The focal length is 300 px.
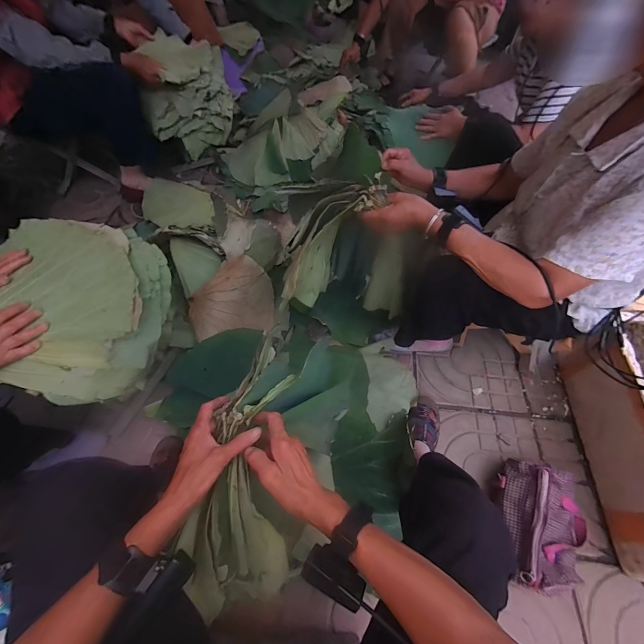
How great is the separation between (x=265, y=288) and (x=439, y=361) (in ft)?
1.886

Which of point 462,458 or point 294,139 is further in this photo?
point 294,139

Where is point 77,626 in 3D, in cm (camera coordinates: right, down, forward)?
(-23.1, 28.7, 28.6)

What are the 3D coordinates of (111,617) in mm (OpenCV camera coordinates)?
(-209, 295, 303)

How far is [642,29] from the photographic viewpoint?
1.466 ft

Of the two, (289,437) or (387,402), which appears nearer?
(289,437)

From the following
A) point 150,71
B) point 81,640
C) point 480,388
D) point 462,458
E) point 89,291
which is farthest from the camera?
point 150,71

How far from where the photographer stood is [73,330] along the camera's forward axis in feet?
1.941

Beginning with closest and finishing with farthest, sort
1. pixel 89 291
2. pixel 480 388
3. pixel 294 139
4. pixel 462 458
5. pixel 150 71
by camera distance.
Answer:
pixel 89 291, pixel 462 458, pixel 480 388, pixel 150 71, pixel 294 139

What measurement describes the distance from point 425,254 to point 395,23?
4.980 feet

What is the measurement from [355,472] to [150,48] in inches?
66.50

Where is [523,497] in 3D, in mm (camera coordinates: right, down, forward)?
(422, 367, 636)

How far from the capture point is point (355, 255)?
77.2 cm

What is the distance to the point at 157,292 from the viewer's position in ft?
2.171

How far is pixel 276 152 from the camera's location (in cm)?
129.7

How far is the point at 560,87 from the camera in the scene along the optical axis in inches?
33.95

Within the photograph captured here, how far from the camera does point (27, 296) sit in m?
0.601

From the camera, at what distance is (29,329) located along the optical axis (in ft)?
1.887

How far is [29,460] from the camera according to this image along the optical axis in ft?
2.105

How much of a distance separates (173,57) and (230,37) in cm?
49.6

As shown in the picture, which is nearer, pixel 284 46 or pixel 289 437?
pixel 289 437

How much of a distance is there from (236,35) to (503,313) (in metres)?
1.942

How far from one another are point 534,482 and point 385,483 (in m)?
0.309
